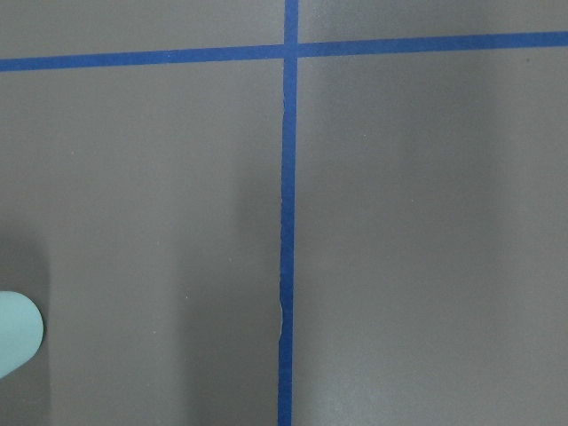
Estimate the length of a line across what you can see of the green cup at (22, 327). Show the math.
Physical size ≈ 5.2 cm
Endpoints: (22, 295), (22, 366)
Apparent size = 366 − 295 = 71 px
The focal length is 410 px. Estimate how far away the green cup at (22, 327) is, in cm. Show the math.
Distance from the camera = focal length × physical size / apparent size = 410 × 5.2 / 71 = 30.0 cm
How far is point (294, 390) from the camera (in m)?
0.292
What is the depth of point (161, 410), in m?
0.304
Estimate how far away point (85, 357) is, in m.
0.313
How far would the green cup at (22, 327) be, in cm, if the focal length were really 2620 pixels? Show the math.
Distance from the camera = focal length × physical size / apparent size = 2620 × 5.2 / 71 = 191.9 cm
